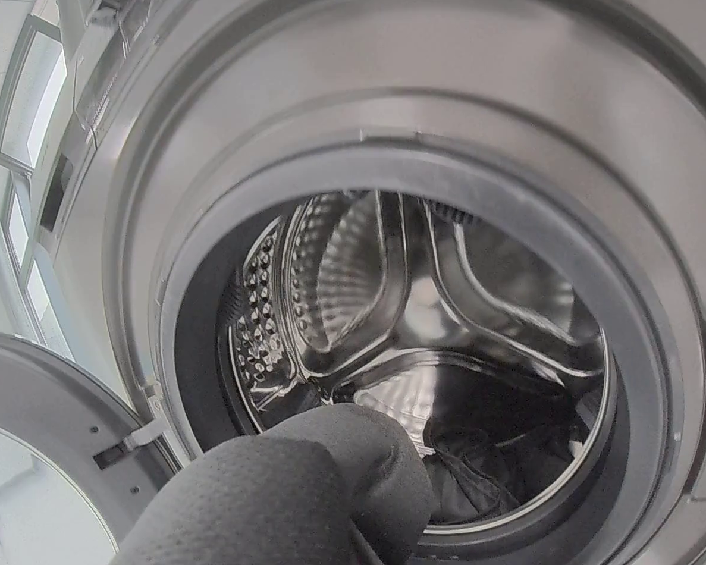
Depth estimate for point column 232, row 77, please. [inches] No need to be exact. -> Estimated at 5 inches.
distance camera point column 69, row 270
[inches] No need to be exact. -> Roughly 9 inches.
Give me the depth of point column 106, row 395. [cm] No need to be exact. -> Depth: 21 centimeters.
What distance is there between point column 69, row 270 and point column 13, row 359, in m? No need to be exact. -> About 0.10 meters, straight-line.
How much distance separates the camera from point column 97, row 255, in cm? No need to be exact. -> I'd say 20 centimeters.
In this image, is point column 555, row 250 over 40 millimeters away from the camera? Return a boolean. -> true
